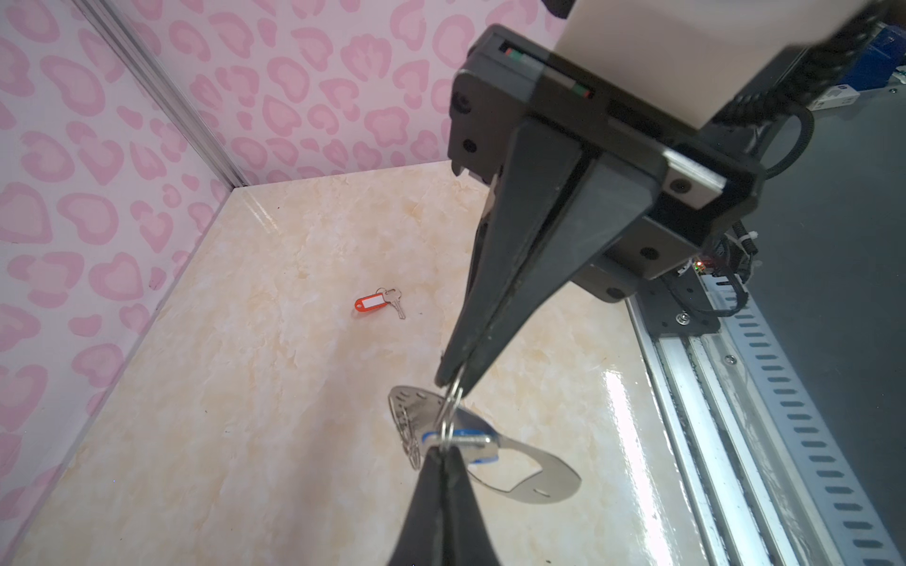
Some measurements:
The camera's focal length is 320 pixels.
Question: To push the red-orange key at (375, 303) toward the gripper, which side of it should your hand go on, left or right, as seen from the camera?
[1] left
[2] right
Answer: 1

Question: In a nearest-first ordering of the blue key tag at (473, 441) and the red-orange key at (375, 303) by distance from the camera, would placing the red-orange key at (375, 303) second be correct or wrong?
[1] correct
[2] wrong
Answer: 1

